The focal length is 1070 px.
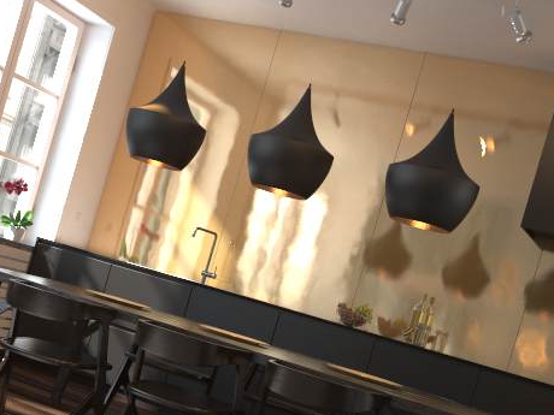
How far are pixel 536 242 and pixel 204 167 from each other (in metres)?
2.38

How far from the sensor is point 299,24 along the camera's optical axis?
7.50 meters

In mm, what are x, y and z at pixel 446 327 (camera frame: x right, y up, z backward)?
(1078, -778, -6956)

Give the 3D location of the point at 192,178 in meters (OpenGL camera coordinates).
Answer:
(-0.62, 0.21, -7.80)

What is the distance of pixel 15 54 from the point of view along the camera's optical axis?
23.3ft

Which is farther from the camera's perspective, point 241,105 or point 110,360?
point 241,105

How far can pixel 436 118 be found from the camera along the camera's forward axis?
7.25 m

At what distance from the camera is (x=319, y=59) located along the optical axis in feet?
25.0

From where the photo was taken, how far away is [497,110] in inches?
280

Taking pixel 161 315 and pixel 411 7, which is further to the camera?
pixel 411 7

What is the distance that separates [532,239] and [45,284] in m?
3.32

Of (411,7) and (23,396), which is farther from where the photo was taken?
(411,7)

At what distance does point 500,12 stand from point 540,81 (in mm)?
1031

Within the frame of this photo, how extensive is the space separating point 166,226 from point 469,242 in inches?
85.8

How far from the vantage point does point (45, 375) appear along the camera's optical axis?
6965 mm

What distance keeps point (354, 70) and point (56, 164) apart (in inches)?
87.5

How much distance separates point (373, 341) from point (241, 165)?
1.89m

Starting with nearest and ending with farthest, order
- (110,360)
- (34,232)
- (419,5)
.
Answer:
(419,5)
(110,360)
(34,232)

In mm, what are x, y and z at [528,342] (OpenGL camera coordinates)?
(1546, -843, -6767)

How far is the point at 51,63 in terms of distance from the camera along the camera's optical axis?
54.1m

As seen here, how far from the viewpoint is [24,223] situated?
726 centimetres

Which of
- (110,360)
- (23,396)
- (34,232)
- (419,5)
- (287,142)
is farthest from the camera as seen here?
(34,232)

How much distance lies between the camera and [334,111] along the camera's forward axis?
296 inches
